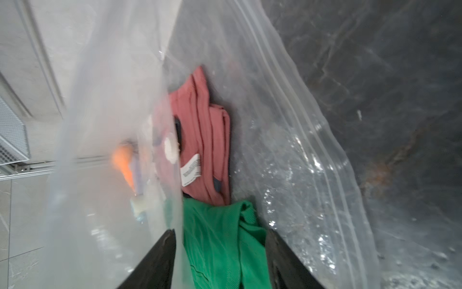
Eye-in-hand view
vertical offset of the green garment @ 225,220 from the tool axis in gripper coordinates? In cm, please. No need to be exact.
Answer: Move the gripper 9 cm down.
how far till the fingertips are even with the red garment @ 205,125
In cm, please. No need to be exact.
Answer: 17 cm more.
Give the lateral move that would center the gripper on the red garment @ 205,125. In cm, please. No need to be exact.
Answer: Approximately 3 cm left.
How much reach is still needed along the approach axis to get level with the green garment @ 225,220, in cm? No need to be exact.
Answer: Looks like 9 cm.
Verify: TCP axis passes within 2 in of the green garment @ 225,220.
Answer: No.
